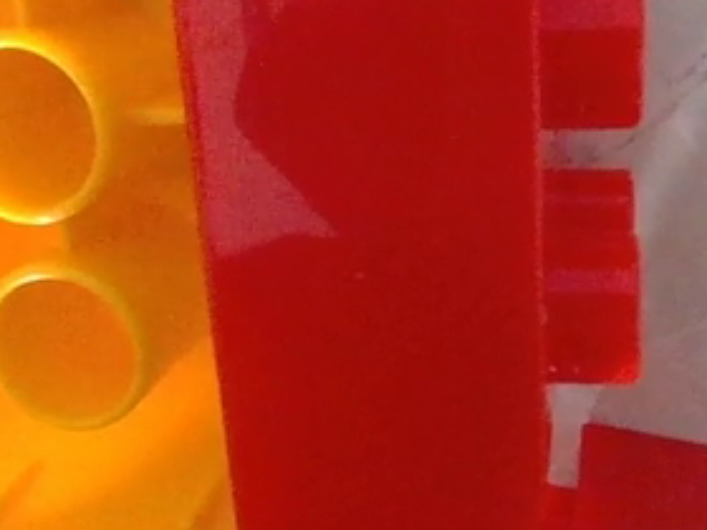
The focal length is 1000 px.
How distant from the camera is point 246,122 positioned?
0.054 m

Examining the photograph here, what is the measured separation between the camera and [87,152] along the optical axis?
71 millimetres

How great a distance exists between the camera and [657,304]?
3.26 inches

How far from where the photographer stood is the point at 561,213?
6.4 cm

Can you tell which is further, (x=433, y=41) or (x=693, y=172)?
(x=693, y=172)

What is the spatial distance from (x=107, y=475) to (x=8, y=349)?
13mm

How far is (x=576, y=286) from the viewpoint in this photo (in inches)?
2.27

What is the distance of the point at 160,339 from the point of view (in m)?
0.072

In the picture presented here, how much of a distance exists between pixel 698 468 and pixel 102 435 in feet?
0.162

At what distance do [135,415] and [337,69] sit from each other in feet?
0.143

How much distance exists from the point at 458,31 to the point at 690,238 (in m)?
0.039

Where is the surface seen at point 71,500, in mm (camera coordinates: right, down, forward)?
(-21, 18, 80)

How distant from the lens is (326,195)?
5.4cm

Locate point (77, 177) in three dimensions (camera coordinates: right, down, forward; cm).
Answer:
(-1.9, -0.6, 7.1)

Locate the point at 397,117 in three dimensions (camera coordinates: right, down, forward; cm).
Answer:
(0.2, -0.8, 5.1)

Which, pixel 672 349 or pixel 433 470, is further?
pixel 672 349

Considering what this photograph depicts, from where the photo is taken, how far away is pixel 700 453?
8.5 cm

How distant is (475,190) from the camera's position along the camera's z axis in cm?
5.2

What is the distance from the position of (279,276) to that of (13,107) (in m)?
0.026

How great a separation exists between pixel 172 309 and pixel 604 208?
31mm

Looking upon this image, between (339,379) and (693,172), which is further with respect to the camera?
(693,172)
